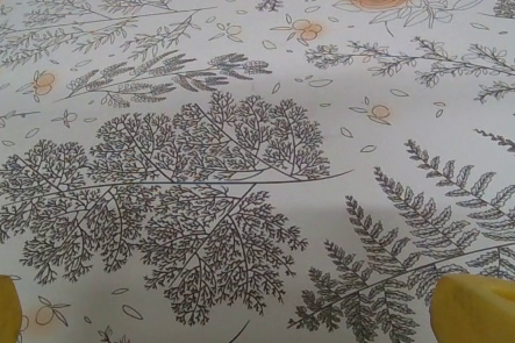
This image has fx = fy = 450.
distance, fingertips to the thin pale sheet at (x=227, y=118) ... 12.5 cm
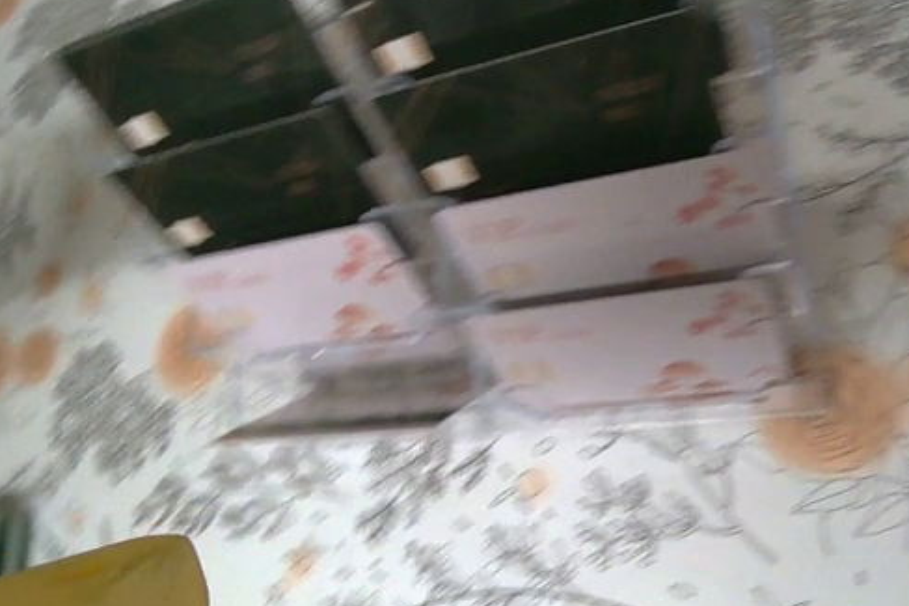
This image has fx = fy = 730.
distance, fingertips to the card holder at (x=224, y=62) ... 16.9 cm
